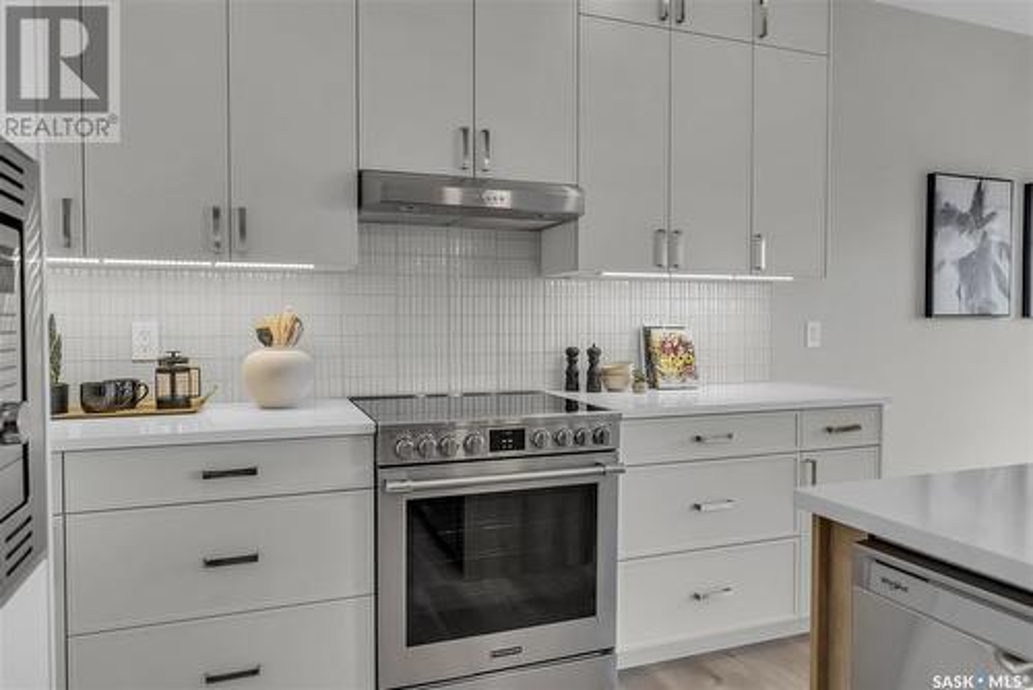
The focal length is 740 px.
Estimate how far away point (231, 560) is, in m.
1.986
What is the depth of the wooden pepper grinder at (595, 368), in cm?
293.0
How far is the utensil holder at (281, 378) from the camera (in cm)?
234.6
